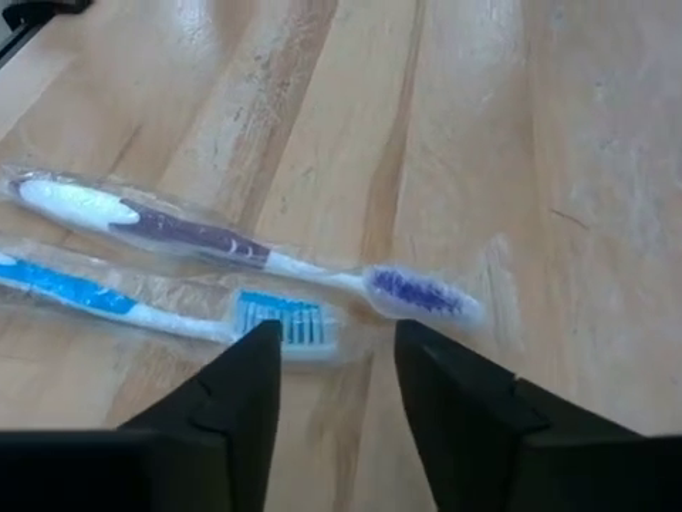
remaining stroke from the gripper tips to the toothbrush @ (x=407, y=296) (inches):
0.6
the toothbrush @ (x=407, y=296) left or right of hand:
right
